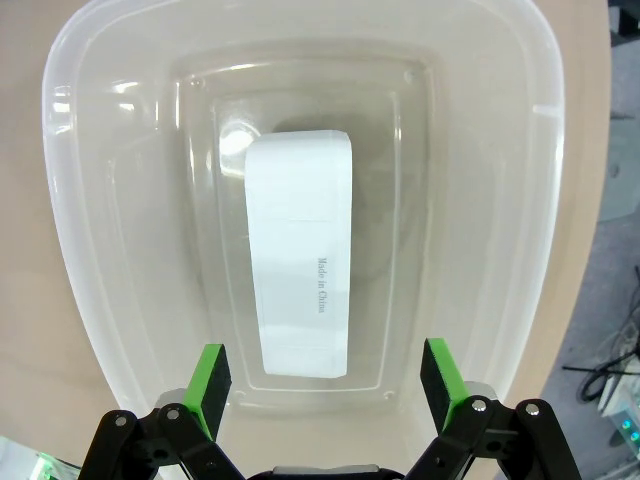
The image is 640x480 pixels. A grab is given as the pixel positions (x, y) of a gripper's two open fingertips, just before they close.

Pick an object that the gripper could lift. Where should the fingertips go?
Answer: [[244, 253], [365, 252]]

